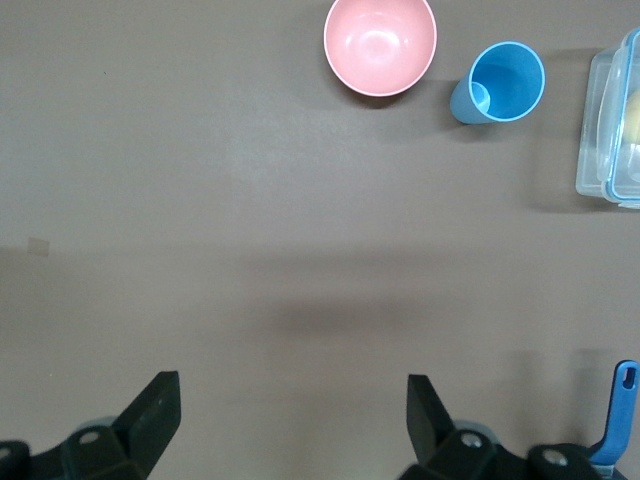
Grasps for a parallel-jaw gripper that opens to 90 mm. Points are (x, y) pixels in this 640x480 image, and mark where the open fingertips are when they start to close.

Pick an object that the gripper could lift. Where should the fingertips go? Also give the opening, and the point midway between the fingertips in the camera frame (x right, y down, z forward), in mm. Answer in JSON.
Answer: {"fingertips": [[468, 54], [479, 132]], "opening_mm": 90, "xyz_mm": [178, -173, 450]}

